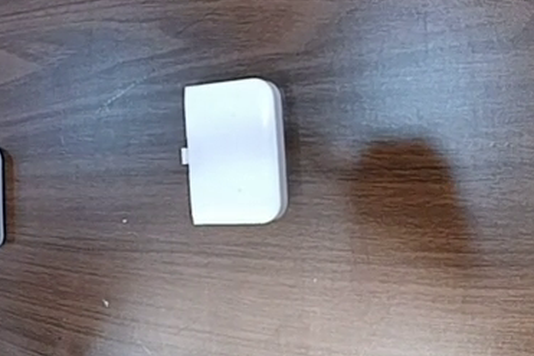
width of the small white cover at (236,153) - 41 mm.
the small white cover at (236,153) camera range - 183 mm.
